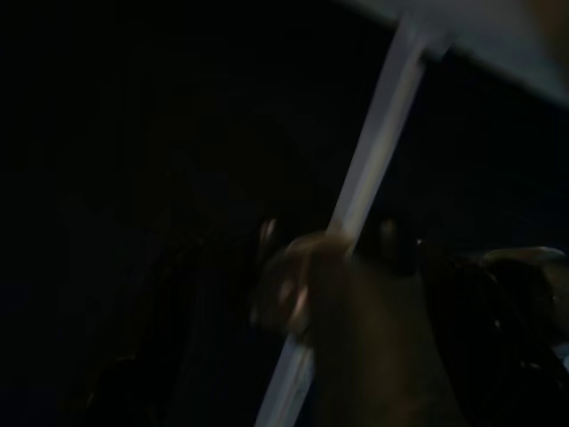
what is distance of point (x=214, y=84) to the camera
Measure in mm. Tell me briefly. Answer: I'd say 581mm.
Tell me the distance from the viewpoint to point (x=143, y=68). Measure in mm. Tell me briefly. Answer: Point (x=143, y=68) sits about 554mm away.
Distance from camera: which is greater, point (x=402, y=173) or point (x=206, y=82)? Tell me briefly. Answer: Point (x=402, y=173) is the farther one.
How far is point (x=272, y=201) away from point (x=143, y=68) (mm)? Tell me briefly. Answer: 294mm or so.
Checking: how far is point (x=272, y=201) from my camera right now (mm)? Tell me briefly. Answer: It's roughly 644mm from the lens.
